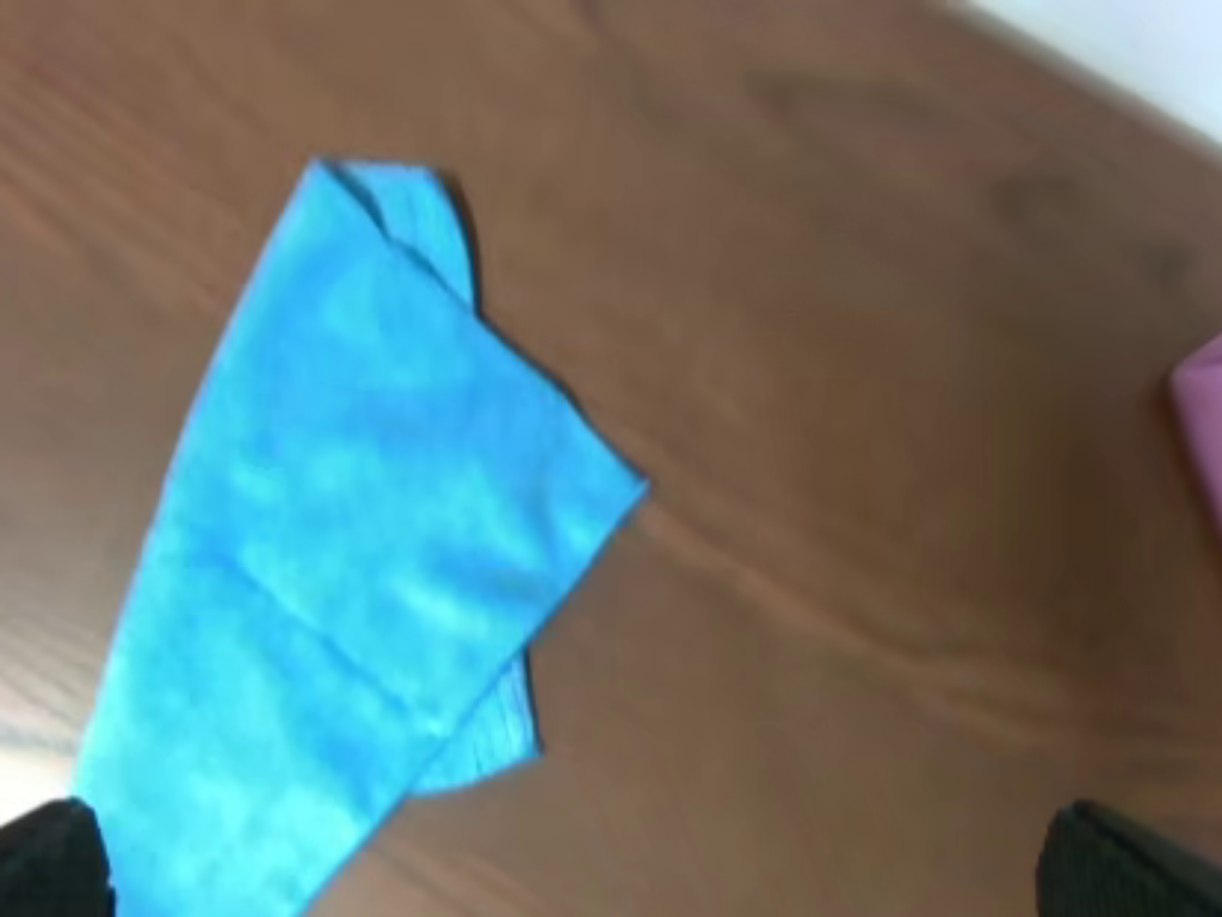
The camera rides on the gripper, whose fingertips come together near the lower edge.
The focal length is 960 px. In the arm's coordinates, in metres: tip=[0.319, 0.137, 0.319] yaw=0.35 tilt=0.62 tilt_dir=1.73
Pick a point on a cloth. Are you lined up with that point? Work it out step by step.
Cloth: at (400, 492)
Spot straight below the gripper: (462, 742)
Offset right in the image ≈ -0.030 m
Offset up in the image ≈ 0.110 m
Image right, in the arm's axes = (cos(yaw), sin(yaw)) = (cos(0.35), sin(0.35)) = (0.939, 0.343)
Image up, in the arm's axes = (-sin(yaw), cos(yaw)) = (-0.343, 0.939)
Move = offset right × image right + offset up × image up = -0.030 × (0.939, 0.343) + 0.110 × (-0.343, 0.939) = (-0.066, 0.093) m
Goal = tip + move = (0.319, 0.137) + (-0.066, 0.093) = (0.253, 0.230) m
Distance to move = √((-0.066)² + 0.093²) = 0.114 m
Lined up (within 0.02 m)? 0.114 ≥ 0.02, so no
